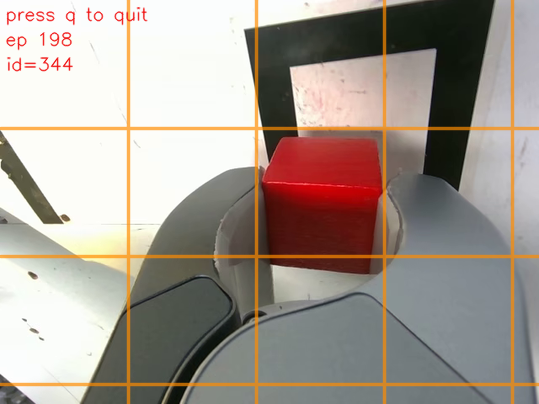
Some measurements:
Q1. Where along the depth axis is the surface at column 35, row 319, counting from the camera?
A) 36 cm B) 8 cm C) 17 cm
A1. A) 36 cm

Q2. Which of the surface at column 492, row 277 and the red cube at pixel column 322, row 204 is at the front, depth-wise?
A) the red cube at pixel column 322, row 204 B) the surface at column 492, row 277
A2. B) the surface at column 492, row 277

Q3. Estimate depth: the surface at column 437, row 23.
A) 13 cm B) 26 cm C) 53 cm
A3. A) 13 cm

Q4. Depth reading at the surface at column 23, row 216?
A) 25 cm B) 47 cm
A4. A) 25 cm

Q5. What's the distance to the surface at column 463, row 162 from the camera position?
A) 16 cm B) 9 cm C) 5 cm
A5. A) 16 cm

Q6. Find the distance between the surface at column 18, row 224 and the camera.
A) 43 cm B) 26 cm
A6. B) 26 cm

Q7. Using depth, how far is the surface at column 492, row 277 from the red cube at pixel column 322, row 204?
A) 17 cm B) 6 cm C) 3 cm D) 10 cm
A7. B) 6 cm

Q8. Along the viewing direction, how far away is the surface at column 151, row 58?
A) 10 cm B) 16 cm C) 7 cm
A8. B) 16 cm

